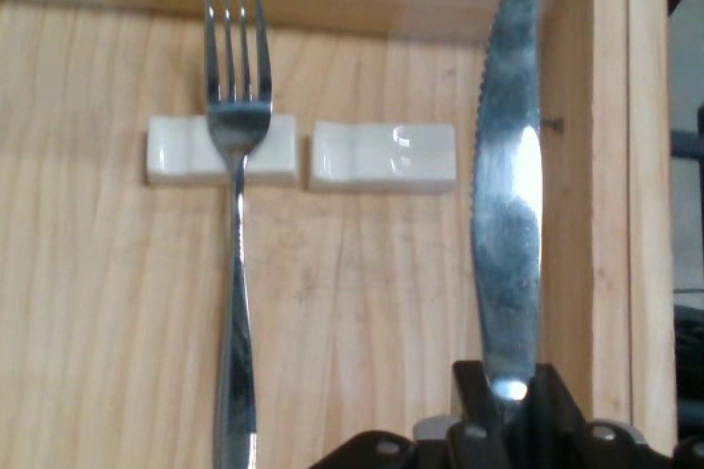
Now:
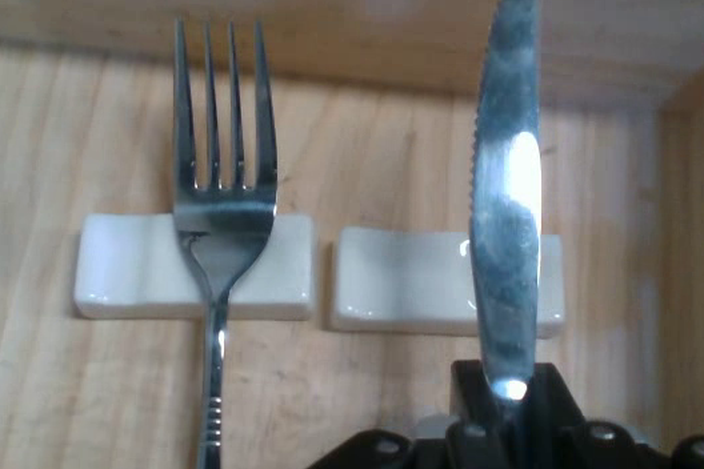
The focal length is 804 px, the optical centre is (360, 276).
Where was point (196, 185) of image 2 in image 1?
[219, 96]
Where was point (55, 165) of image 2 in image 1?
[123, 88]
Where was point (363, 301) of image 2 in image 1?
[330, 169]
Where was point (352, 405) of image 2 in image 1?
[324, 237]
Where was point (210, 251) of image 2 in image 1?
[230, 139]
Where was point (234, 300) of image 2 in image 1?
[247, 170]
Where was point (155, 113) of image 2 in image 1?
[188, 52]
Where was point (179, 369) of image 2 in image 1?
[213, 217]
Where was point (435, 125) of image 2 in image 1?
[376, 56]
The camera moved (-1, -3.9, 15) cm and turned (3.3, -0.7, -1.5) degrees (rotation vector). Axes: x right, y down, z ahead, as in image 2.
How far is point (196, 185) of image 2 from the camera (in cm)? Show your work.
In image 1: (219, 96)
Lens distortion: small
Without the rotation = (219, 96) rotated by (-3.3, 0.7, 1.5) degrees = (235, 141)
Shift in y = 141 − 185 = -44 px
Pixels from centre = 141 − 276 = -135 px
Depth = (focal length × move down − pixels from centre × move ahead) ÷ shift = (804 × (-3.9) − (-135) × 15) ÷ (-44) = (-3135.6 − (-2025)) ÷ (-44) = -1110.6 ÷ (-44) = 25.2 cm
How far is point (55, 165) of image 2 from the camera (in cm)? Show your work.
In image 1: (123, 88)
Lens distortion: small
Without the rotation = (123, 88) rotated by (-3.3, 0.7, 1.5) degrees = (141, 131)
Shift in x = 141 − 55 = 86 px
Pixels from centre = 141 − 360 = -219 px
Depth = (focal length × move right − pixels from centre × move ahead) ÷ shift = (804 × (-1) − (-219) × 15) ÷ 86 = (-804 − (-3285)) ÷ 86 = 2481 ÷ 86 = 28.8 cm
